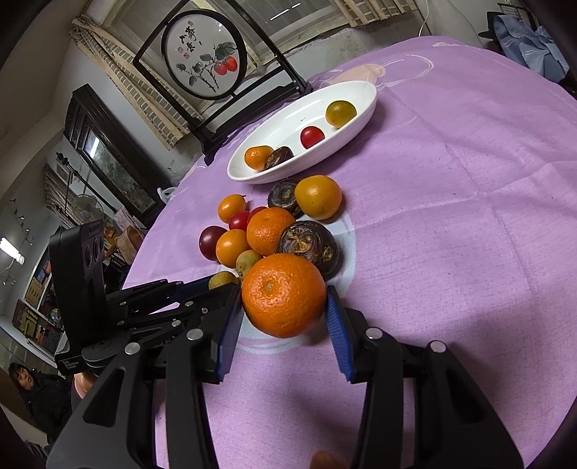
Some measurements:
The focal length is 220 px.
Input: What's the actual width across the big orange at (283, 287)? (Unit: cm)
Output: It's about 4.4cm across.
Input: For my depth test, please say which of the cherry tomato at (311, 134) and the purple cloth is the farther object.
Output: The cherry tomato is the farther one.
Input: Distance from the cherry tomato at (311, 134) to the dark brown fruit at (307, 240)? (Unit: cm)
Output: I'd say 15.3cm.
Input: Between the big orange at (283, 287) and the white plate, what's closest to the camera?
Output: Looks like the big orange.
